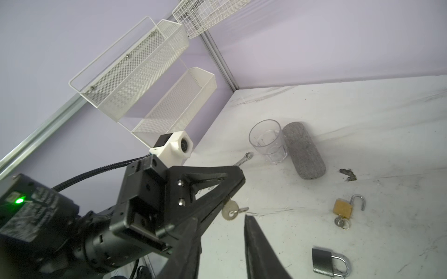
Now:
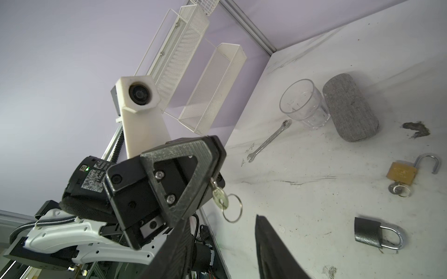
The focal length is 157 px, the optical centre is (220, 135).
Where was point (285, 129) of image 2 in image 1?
[247, 160]
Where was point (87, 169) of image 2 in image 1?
moved
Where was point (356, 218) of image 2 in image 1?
[313, 249]
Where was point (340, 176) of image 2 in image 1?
[297, 209]
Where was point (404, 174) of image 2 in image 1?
[344, 210]
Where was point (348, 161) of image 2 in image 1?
[303, 196]
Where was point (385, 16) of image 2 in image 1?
[322, 88]
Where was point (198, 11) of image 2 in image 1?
[180, 31]
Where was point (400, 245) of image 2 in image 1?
[346, 272]
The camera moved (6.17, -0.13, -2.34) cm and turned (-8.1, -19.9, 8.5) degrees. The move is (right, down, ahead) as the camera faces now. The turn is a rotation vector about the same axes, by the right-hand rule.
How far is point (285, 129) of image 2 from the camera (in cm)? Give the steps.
In image 1: (247, 160)
Lens distortion: small
Corrected for the turn = (247, 160) rotated by (8.1, 19.9, -8.5) degrees = (311, 130)
Disparity in x = 311 - 285 = 26 px
Pixels from centre = 311 - 220 = 91 px
Depth = (focal length × move right - pixels from centre × move ahead) / disparity = (157 × 6.17 - 91 × (-2.34)) / 26 = (968.69 - (-212.94)) / 26 = 1181.63 / 26 = 45.4 cm
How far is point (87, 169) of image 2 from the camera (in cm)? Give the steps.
In image 1: it moved, so can't triangulate
Depth ≈ 18.9 cm
